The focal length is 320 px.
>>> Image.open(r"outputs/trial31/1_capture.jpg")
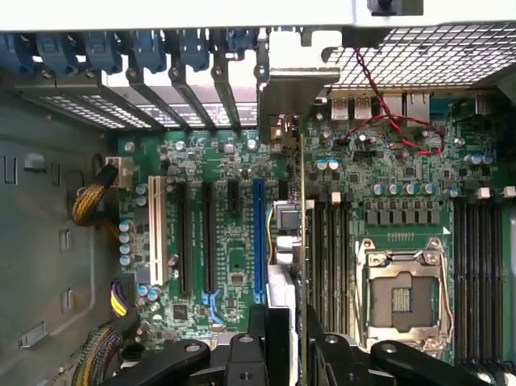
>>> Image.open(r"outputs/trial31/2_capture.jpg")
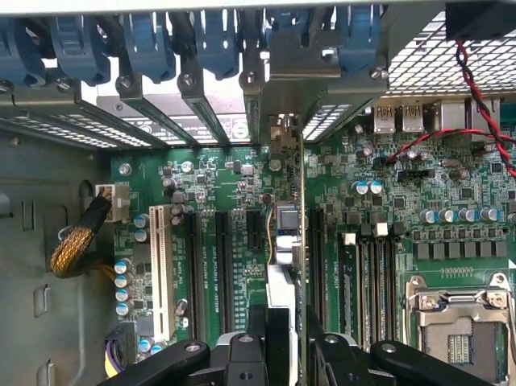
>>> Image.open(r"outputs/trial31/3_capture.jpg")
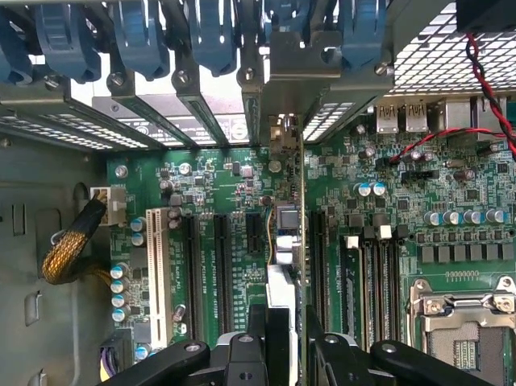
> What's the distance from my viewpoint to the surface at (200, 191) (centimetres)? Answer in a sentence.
Relative to the camera, the surface at (200, 191) sits at a depth of 20.8 cm.
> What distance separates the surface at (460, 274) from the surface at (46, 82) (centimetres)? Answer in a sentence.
The 3D distance between the surface at (460, 274) and the surface at (46, 82) comes to 24.4 cm.
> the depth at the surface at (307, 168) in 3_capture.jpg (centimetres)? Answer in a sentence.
The camera is separated from the surface at (307, 168) in 3_capture.jpg by 20.9 cm.
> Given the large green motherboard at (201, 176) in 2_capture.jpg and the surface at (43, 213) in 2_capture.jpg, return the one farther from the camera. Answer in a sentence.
Ranking the large green motherboard at (201, 176) in 2_capture.jpg and the surface at (43, 213) in 2_capture.jpg by depth, the farther comes out as the large green motherboard at (201, 176) in 2_capture.jpg.
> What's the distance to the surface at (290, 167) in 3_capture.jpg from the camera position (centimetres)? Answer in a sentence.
The surface at (290, 167) in 3_capture.jpg is at a depth of 20.7 cm.
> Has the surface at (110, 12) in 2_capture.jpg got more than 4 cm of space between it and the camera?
Yep
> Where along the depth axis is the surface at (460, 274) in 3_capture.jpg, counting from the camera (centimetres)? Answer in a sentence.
Relative to the camera, the surface at (460, 274) in 3_capture.jpg sits at a depth of 20.7 cm.
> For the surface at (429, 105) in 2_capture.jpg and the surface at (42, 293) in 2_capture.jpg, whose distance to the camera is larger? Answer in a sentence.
Of the surface at (429, 105) in 2_capture.jpg and the surface at (42, 293) in 2_capture.jpg, the more remote from the camera is the surface at (429, 105) in 2_capture.jpg.
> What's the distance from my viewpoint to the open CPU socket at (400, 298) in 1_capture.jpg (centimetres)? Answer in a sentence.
The open CPU socket at (400, 298) in 1_capture.jpg appears at a camera distance of 26.0 cm.
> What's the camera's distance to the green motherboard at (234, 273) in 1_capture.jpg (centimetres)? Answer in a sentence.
Along the camera's viewing axis, the green motherboard at (234, 273) in 1_capture.jpg is 26.1 cm out.
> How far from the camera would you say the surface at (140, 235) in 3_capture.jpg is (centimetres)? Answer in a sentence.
The surface at (140, 235) in 3_capture.jpg has a depth from the camera of 20.1 cm.
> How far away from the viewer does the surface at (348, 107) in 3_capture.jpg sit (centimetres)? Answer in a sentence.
The surface at (348, 107) in 3_capture.jpg has a depth from the camera of 12.0 cm.
